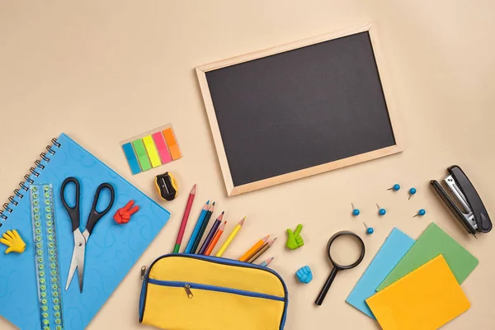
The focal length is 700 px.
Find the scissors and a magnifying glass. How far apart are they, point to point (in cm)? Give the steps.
Scissors: at (88, 228), depth ≈ 100.7 cm
Magnifying glass: at (337, 265), depth ≈ 100.6 cm
Difference across the image ≈ 36.0 cm
Depth difference = 100.7 - 100.6 = 0.1 cm
Total distance = sqrt(difference across the image^2 + depth difference^2) = sqrt(36.0^2 + 0.1^2) = 36.0 cm
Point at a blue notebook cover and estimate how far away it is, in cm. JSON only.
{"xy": [379, 269], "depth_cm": 102.2}
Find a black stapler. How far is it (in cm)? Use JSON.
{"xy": [465, 201], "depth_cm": 100.8}
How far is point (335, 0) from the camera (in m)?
1.01
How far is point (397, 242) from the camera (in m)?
1.02
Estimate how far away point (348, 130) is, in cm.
100.9
